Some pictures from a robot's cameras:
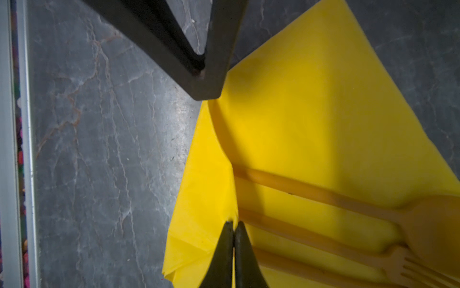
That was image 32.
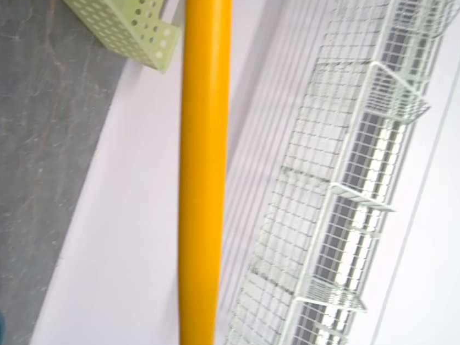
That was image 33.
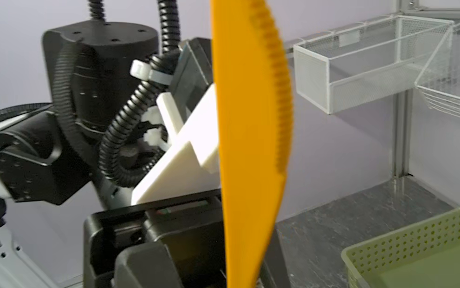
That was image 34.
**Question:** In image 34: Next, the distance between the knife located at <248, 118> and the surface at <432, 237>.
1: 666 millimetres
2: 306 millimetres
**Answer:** 1

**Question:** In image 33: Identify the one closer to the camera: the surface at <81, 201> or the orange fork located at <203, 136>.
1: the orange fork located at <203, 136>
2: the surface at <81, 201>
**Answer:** 1

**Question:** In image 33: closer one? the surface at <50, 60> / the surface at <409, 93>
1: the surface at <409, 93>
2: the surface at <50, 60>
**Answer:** 2

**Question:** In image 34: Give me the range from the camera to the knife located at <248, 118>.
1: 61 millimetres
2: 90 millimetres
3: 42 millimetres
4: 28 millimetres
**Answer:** 1

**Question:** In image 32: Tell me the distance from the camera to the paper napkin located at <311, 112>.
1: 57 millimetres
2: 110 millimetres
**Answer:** 2

